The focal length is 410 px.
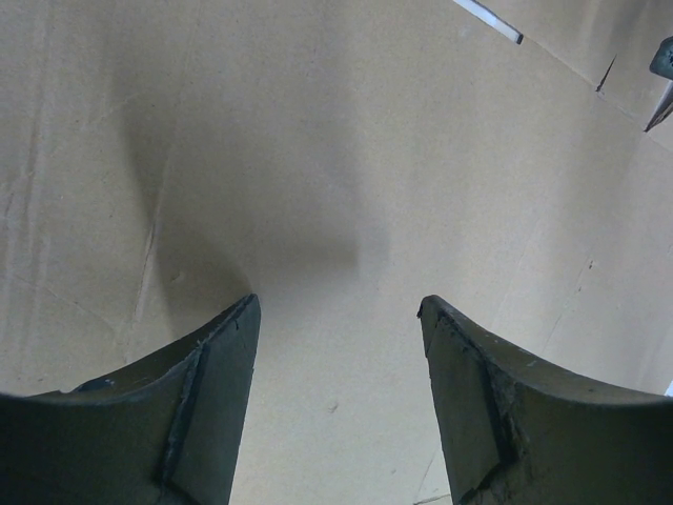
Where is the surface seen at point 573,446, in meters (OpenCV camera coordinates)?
(0.031, 0.026, 0.054)

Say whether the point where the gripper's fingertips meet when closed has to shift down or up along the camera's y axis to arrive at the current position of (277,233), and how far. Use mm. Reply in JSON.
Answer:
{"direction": "up", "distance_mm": 26}

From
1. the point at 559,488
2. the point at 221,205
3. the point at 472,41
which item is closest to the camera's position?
the point at 559,488

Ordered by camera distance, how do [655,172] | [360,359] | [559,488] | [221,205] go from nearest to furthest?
[559,488] → [221,205] → [360,359] → [655,172]

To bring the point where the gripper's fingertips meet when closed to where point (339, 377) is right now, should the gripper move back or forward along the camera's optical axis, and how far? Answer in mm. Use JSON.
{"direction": "forward", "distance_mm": 35}

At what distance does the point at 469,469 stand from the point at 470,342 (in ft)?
0.10

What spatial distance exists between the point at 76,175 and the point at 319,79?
77 millimetres

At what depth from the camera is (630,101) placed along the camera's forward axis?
0.21 m

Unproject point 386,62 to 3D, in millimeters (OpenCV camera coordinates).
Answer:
(15, -66, 142)

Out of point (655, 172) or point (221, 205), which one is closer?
point (221, 205)

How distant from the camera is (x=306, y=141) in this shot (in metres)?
0.14

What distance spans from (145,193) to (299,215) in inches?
1.98

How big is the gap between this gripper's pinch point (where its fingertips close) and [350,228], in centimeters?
3.0

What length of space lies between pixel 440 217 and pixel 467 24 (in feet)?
0.24

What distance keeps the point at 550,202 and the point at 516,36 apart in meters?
0.09

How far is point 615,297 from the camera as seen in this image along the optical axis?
0.909ft

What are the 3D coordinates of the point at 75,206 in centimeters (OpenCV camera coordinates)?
(-7.5, -1.3, 11.4)

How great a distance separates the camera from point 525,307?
232 millimetres

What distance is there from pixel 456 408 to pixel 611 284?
21.9cm

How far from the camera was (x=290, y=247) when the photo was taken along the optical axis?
150 mm

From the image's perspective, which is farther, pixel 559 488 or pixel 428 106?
pixel 428 106

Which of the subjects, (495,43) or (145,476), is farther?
(495,43)

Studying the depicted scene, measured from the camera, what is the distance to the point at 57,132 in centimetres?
10.7

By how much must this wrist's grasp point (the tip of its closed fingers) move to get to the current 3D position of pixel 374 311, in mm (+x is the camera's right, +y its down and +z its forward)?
(14, 7, 31)

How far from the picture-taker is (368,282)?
17.3 centimetres

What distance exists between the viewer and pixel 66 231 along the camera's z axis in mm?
116

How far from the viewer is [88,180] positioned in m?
0.11
